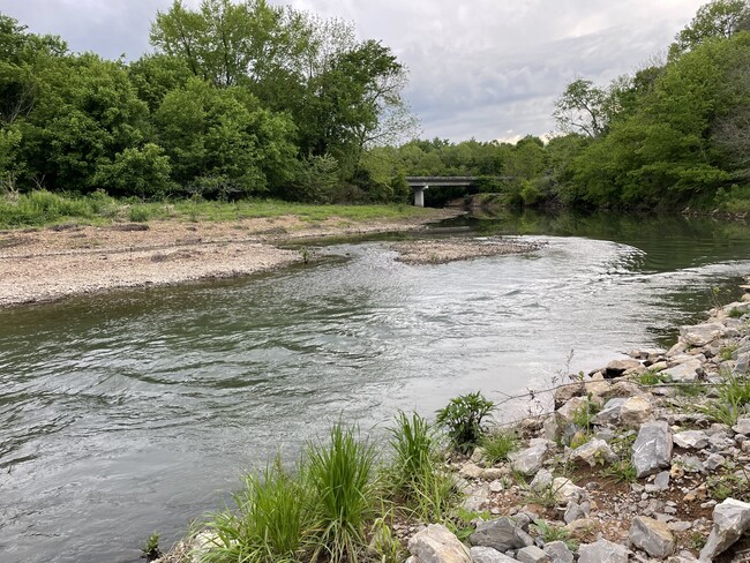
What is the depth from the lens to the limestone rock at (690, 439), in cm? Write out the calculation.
Edge pixels: (672, 438), (708, 440)
Actual span parallel to the image plane ≈ 32.6 cm
Span in the image = √((708 − 672)² + (440 − 438)²) = 36 px
Focal length ≈ 520 px
Distance from the camera = focal length × actual span ÷ span in the image = 520 × 32.6 ÷ 36 = 470.9 cm
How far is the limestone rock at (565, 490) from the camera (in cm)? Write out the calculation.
Edge pixels: (551, 490), (584, 490)
Actual span parallel to the image plane ≈ 28.8 cm
Span in the image = 584 − 551 = 33 px
Distance from the camera = focal length × actual span ÷ span in the image = 520 × 28.8 ÷ 33 = 453.8 cm
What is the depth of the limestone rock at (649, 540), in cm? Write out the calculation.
Edge pixels: (629, 538), (675, 538)
Actual span parallel to the image plane ≈ 31.7 cm
Span in the image = 675 − 629 = 46 px
Distance from the camera = focal length × actual span ÷ span in the image = 520 × 31.7 ÷ 46 = 358.3 cm
